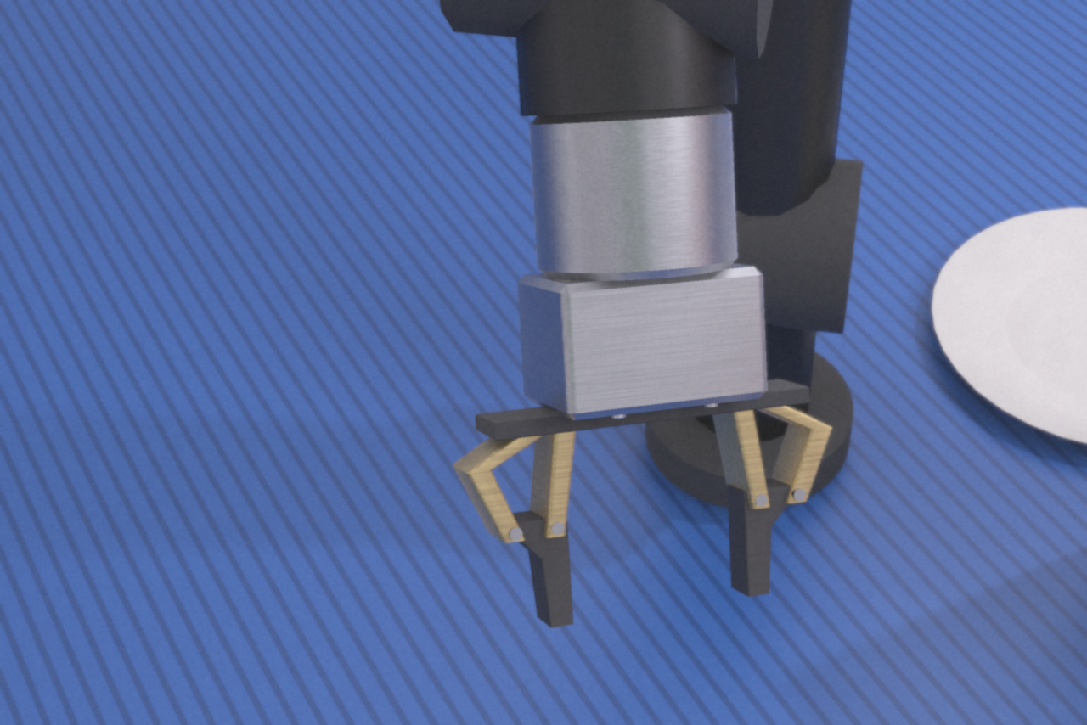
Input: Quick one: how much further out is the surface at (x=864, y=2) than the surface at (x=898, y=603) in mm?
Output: 445mm
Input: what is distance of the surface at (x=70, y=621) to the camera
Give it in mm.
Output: 1043mm
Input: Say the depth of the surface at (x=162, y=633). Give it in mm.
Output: 1034mm
